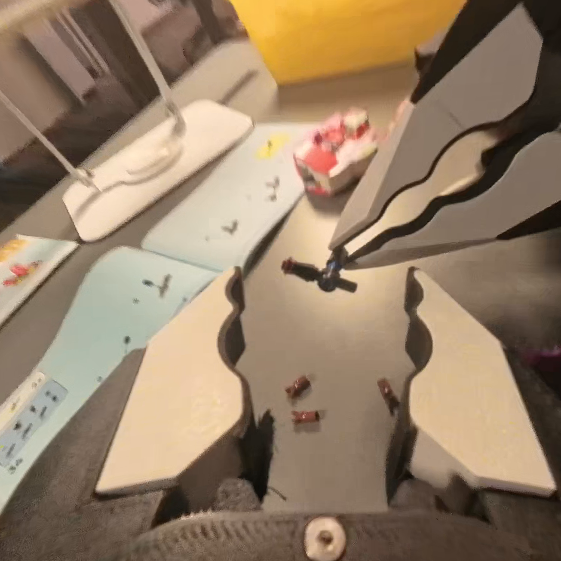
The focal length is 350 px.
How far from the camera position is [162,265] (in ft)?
0.919

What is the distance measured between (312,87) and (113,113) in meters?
3.281

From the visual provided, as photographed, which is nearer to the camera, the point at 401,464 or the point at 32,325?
the point at 401,464

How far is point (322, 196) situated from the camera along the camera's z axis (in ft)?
0.955

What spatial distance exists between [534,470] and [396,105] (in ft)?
1.146

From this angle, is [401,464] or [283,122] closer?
[401,464]

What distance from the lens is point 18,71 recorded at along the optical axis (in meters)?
3.430

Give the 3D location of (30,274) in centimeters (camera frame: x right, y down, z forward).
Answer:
(-24.2, -0.3, 38.6)

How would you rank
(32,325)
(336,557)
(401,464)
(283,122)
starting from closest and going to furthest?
(336,557) → (401,464) → (32,325) → (283,122)

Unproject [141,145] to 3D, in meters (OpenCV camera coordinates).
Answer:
(-0.173, -0.172, 0.494)

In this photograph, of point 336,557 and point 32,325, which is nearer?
point 336,557

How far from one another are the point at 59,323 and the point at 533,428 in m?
0.351

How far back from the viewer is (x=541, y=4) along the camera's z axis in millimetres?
102

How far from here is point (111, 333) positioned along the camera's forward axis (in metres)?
0.265

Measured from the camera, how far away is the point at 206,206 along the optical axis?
34.4 centimetres

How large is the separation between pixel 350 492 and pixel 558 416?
111 mm

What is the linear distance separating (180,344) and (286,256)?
0.173 meters

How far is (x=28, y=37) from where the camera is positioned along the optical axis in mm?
3384

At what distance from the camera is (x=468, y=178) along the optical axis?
0.775 ft

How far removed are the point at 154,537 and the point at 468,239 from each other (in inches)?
5.23

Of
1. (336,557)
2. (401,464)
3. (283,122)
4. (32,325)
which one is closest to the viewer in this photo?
(336,557)

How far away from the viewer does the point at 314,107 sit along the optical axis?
39.4 centimetres

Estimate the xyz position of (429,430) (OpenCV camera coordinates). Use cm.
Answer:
(3.0, 3.0, 6.4)
